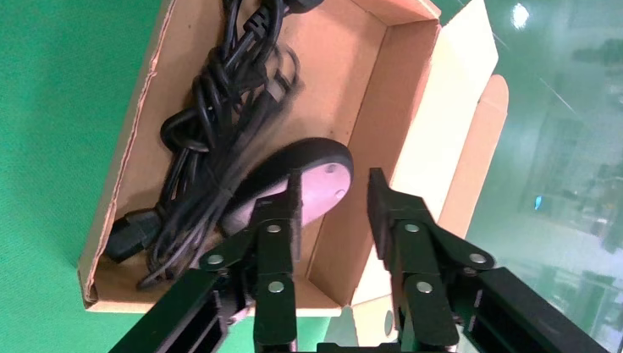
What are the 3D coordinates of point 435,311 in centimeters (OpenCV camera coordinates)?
(2.9, 3.1, 8.5)

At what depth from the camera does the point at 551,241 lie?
608 millimetres

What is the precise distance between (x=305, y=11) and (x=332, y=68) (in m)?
0.048

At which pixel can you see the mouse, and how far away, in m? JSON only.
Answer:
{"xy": [318, 184], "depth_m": 0.240}

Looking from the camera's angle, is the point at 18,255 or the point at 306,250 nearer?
the point at 18,255

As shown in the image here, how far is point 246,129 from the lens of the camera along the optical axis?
0.222 meters

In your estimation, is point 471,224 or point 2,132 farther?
point 471,224

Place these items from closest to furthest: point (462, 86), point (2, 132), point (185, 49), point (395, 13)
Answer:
point (2, 132)
point (185, 49)
point (395, 13)
point (462, 86)

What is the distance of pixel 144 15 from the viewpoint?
193mm

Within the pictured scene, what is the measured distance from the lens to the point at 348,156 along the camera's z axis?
0.244 m

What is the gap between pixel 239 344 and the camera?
270mm

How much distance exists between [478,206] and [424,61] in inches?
9.42

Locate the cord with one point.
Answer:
(217,117)

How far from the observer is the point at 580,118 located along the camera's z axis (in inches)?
22.67

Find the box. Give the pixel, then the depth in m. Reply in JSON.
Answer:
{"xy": [395, 107], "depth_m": 0.270}

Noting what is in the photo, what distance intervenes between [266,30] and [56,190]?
0.143 meters

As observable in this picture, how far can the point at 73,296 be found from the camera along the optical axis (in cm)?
19.8

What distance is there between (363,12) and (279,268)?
0.768ft

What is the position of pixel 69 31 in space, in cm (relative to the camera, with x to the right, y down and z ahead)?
(-11.5, -6.9, 17.6)

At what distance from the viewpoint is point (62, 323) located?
0.650 feet
